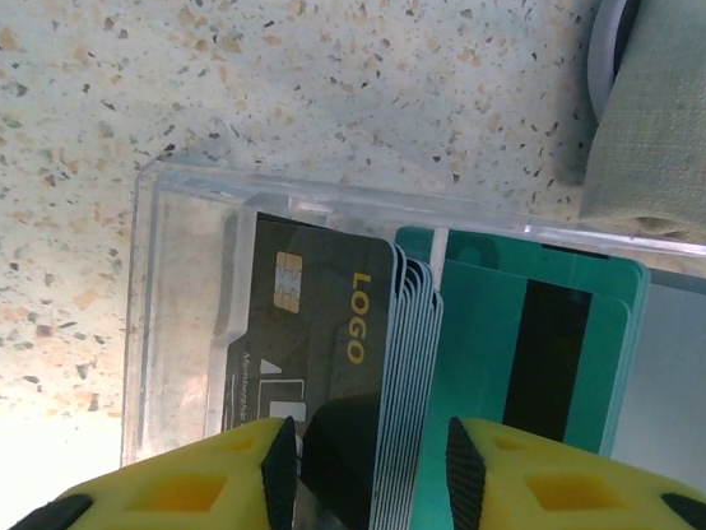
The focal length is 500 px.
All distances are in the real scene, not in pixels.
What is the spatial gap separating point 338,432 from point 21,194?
84 millimetres

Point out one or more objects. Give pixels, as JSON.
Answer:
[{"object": "clear tray", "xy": [179, 316]}]

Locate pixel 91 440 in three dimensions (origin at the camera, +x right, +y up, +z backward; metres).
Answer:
(-0.064, -0.043, -0.123)

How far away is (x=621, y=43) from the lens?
137 mm

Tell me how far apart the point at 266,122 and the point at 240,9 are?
0.086 ft

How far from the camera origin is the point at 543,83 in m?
0.149

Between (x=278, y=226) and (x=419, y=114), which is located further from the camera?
(x=419, y=114)

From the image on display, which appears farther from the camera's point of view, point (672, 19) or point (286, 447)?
point (672, 19)

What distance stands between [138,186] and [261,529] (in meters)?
0.081

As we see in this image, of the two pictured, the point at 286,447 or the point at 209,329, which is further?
the point at 209,329

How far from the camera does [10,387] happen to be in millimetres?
115

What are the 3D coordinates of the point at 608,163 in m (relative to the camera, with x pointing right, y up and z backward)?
(0.070, 0.028, -0.134)

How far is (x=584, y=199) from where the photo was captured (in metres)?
0.146

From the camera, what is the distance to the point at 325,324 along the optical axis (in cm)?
8.9

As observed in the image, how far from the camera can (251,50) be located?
0.388 feet

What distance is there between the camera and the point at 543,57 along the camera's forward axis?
14.7cm

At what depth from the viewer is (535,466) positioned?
0.231 feet
